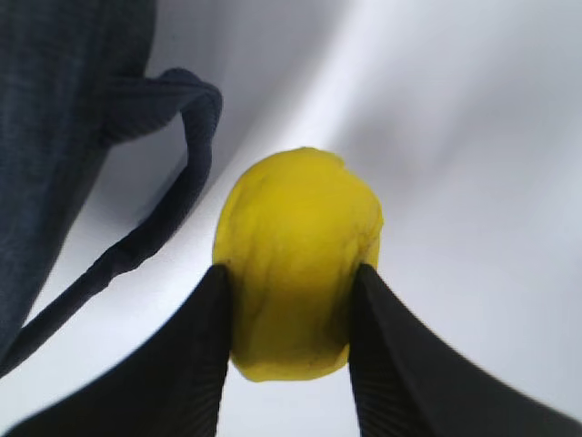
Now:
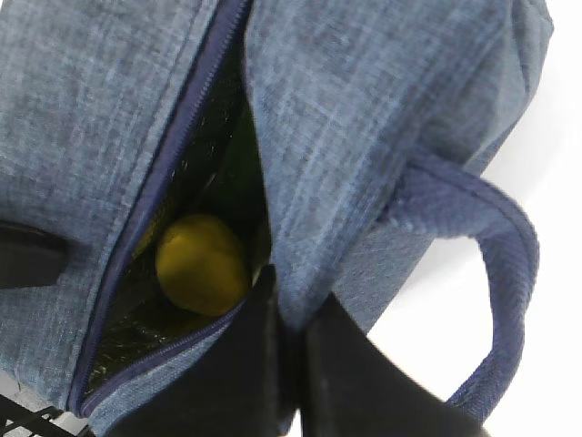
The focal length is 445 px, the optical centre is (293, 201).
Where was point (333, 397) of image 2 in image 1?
on the gripper
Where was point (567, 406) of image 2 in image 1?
out of view
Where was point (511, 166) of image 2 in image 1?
out of view
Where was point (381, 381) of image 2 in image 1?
on the gripper
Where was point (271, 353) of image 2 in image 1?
on the gripper
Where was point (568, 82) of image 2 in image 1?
out of view
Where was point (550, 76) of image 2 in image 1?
out of view
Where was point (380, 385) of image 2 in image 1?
on the gripper
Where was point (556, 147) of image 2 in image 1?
out of view
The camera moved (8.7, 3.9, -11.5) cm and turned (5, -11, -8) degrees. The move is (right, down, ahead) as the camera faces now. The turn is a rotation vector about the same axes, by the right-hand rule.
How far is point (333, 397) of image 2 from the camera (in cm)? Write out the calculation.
Match in image 1: it moves with the camera, so can't triangulate
Estimated depth ≈ 6.4 cm
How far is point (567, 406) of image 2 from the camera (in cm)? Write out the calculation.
Match in image 1: out of view, so can't triangulate
Estimated depth ≈ 26.5 cm
